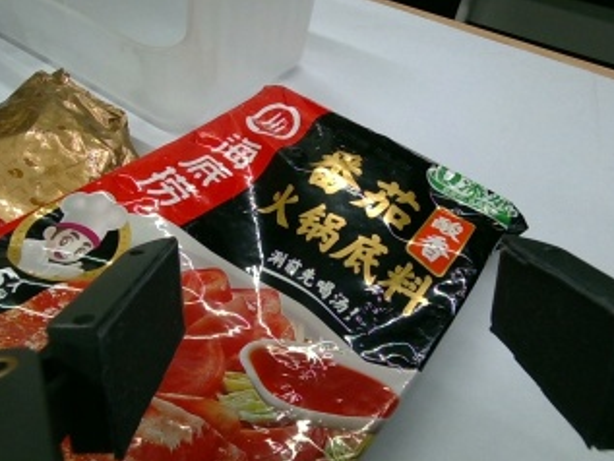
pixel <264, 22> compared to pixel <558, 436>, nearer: pixel <558, 436>
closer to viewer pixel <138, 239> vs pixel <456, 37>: pixel <138, 239>
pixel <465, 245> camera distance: 6.4 inches
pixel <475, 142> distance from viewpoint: 10.6 inches
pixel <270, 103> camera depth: 8.3 inches
